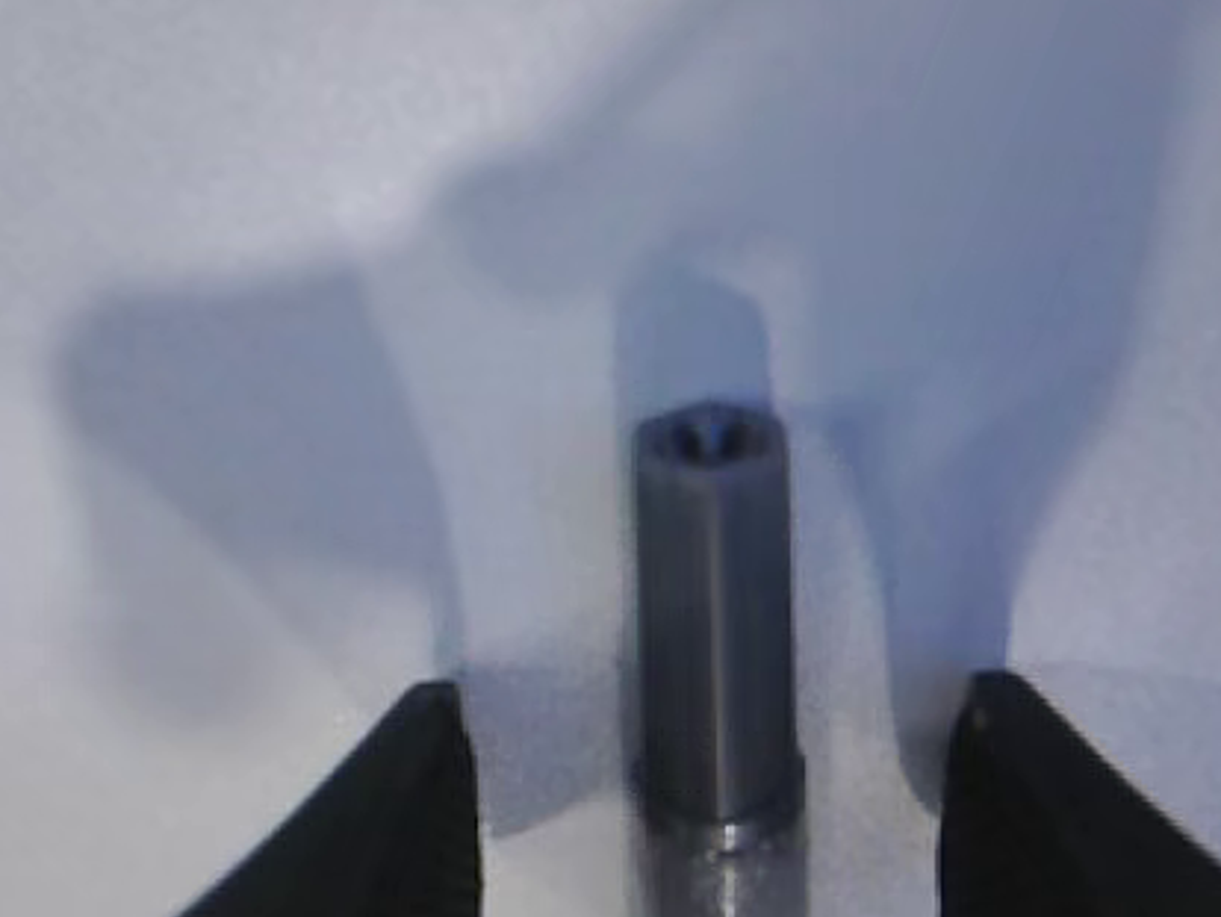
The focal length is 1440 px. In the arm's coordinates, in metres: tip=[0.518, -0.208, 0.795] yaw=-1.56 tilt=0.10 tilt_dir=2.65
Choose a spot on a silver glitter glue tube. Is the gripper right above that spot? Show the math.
Silver glitter glue tube: at (721, 765)
Going straight down, the gripper lands at: (702, 721)
Gap right in the picture ≈ 0.001 m
Gap up in the picture ≈ 0.004 m
Picture right, in the arm's axes = (cos(yaw), sin(yaw)) = (cos(-1.56), sin(-1.56)) = (0.011, -1.000)
Picture up, in the arm's axes = (-sin(yaw), cos(yaw)) = (1.000, 0.011)
Move = gap right * picture right + gap up * picture up = 0.001 * (0.011, -1.000) + 0.004 * (1.000, 0.011) = (0.004, -0.001) m
Target = tip + move = (0.518, -0.208) + (0.004, -0.001) = (0.522, -0.209) m
Distance to move = sqrt(0.004^2 + (-0.001)^2) = 0.004 m
Lined up (within 0.02 m)? 0.004 < 0.02, so yes
